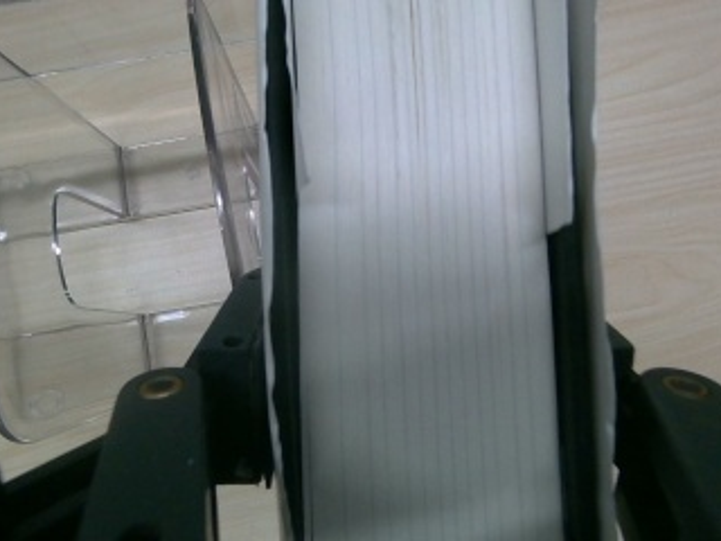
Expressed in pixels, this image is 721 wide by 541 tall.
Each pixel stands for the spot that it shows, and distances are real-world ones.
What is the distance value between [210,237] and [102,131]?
9.1 centimetres

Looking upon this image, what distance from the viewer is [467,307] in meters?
0.071

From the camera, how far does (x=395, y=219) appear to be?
0.234 feet

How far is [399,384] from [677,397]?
39 mm

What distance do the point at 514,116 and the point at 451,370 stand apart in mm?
38

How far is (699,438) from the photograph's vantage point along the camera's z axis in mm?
61

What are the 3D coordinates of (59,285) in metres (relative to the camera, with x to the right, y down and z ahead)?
(-0.171, 0.008, 0.272)

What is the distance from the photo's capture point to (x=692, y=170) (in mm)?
291

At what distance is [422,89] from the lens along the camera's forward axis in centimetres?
7.2

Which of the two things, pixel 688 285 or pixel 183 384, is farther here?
pixel 688 285

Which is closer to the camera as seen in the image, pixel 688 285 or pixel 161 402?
pixel 161 402

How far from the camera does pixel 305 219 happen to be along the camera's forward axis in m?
0.071

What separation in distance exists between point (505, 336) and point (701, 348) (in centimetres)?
27.5

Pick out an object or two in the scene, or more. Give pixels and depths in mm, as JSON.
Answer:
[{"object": "book", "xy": [426, 280], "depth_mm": 71}]

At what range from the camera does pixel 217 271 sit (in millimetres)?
276

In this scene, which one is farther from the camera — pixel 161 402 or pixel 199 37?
pixel 199 37

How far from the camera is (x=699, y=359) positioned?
11.08 inches

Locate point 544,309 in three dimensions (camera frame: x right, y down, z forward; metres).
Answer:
(0.027, 0.006, 0.072)
